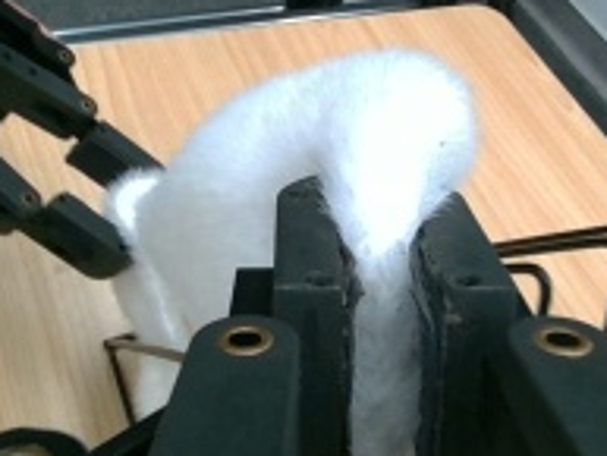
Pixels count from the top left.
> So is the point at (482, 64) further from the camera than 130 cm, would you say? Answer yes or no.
No
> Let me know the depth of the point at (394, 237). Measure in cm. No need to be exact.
10 cm
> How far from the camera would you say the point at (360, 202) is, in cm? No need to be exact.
10 cm
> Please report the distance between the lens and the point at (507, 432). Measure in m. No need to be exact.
0.07 m
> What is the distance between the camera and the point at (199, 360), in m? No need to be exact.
0.07 m
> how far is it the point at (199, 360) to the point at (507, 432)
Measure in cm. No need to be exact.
3 cm
